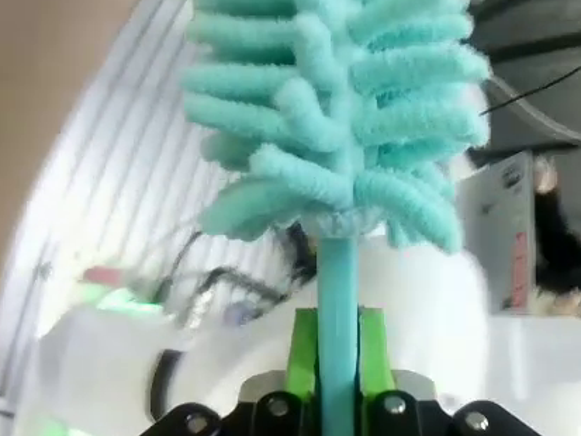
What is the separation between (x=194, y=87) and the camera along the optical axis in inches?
4.36

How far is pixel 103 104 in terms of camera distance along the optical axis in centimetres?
55.0

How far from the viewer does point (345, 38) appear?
0.106 meters

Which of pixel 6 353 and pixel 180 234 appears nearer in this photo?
pixel 6 353

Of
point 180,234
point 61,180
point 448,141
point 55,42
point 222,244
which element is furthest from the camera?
point 222,244

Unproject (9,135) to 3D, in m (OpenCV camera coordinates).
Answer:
(-0.201, -0.057, 0.323)

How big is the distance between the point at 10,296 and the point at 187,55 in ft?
1.286

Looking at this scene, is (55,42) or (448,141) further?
(55,42)

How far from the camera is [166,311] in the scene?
526 millimetres

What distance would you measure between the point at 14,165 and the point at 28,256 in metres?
0.170

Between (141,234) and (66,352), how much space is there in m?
0.172

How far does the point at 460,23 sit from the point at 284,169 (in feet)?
0.174

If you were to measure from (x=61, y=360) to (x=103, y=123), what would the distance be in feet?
0.863

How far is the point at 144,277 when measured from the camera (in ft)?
1.835

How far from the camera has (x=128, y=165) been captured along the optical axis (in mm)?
573

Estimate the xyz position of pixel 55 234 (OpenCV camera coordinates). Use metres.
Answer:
(-0.242, 0.017, 0.489)

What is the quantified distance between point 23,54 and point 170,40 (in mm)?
327

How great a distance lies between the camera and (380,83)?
4.24 inches

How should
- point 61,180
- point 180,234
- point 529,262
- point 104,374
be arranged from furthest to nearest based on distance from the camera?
point 529,262
point 180,234
point 61,180
point 104,374

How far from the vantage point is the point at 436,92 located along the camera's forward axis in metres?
0.108

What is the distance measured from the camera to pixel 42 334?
1.490 ft

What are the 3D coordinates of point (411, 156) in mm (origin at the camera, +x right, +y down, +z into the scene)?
(27, -14, 113)

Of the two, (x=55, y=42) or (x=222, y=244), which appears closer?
(x=55, y=42)
